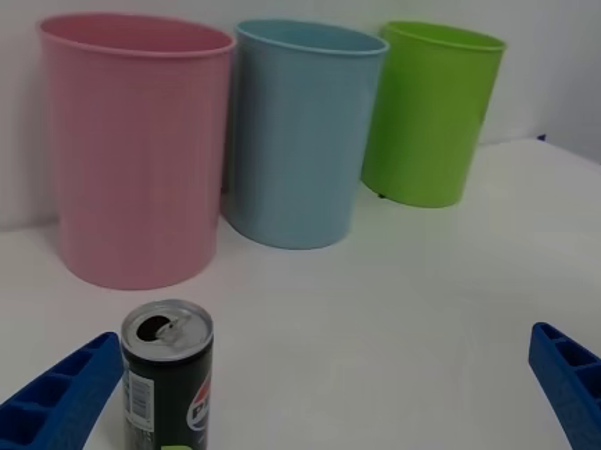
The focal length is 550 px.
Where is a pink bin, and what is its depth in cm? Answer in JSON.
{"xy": [138, 129], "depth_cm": 43.7}
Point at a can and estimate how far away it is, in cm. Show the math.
Pixel: (167, 359)
Opposite edges: (124, 390), (210, 390)
Span in pixels = 210 - 124 = 86 px
Physical span ~ 4.9 cm
Depth = focal length * physical span / span in pixels = 550 * 4.9 / 86 = 31.3 cm
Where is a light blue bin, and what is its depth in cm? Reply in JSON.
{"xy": [301, 111], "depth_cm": 53.6}
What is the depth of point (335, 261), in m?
0.59
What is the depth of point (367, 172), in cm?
77.0
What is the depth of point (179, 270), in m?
0.52
